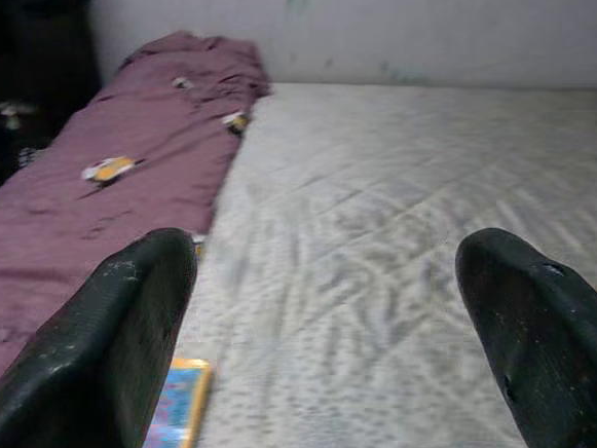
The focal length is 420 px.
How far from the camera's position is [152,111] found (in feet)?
3.454

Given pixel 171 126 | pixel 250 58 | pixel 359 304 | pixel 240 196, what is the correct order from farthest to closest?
pixel 250 58 → pixel 171 126 → pixel 240 196 → pixel 359 304

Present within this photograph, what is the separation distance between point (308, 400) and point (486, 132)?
2.901ft

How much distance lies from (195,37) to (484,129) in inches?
36.01

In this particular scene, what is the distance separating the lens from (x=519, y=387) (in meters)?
0.076

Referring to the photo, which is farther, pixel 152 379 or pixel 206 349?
pixel 206 349

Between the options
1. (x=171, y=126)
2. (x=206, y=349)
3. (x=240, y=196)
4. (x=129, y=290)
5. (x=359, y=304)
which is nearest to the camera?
(x=129, y=290)

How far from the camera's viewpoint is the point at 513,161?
3.026 ft

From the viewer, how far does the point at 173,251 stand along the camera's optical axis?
0.088 metres

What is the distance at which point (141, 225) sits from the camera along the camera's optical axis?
676mm

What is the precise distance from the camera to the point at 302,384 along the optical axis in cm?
45.9

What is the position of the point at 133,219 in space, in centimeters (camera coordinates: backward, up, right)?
(-69.2, 0.8, -27.4)

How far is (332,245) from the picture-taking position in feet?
2.188

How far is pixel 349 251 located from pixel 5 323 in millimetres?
453

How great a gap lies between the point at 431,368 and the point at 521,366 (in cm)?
43.9

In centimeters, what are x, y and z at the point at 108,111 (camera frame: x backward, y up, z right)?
(-105.1, 28.3, -47.8)

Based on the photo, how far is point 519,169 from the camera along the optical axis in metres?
0.895

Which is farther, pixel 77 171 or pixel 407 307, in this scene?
pixel 77 171

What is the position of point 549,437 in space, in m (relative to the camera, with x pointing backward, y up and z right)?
(-0.068, -0.035, 0.041)

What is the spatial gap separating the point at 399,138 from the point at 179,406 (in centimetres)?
80.3

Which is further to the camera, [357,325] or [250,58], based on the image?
[250,58]

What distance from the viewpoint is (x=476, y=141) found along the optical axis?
1.010m

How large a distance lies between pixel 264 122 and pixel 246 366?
753mm
